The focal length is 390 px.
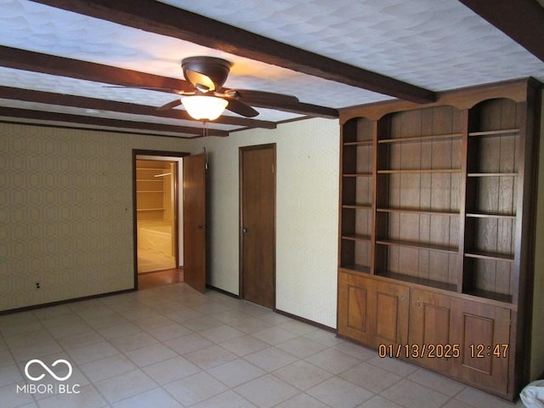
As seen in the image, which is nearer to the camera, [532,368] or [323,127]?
[532,368]

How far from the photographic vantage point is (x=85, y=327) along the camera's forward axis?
14.2 feet

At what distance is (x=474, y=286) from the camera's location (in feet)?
10.7

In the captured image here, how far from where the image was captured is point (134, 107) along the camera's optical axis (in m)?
3.61

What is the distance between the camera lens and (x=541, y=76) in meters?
2.66

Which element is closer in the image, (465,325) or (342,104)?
(465,325)

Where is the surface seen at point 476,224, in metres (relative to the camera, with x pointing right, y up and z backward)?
(1.71, -0.17, -3.23)

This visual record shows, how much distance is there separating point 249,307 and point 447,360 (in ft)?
8.56

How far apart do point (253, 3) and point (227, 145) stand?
4.11 meters

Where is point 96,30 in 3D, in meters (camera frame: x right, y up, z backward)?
(-0.87, 0.86, -1.91)

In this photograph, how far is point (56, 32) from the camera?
195 centimetres

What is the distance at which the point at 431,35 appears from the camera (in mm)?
1938

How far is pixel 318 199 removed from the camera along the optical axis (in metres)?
4.31

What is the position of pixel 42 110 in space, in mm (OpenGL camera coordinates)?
(-2447, 990, -4102)

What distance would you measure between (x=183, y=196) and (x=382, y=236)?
3.69m

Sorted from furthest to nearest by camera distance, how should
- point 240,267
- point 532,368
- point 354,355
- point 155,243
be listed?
1. point 155,243
2. point 240,267
3. point 354,355
4. point 532,368

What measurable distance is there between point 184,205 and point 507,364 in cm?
491

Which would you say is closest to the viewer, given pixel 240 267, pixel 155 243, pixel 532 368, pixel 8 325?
pixel 532 368

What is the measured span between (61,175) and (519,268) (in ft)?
17.0

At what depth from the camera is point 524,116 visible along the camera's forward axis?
280 centimetres

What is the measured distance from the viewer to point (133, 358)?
3564 millimetres

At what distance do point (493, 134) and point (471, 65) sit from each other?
0.85 metres

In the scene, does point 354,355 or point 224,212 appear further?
point 224,212
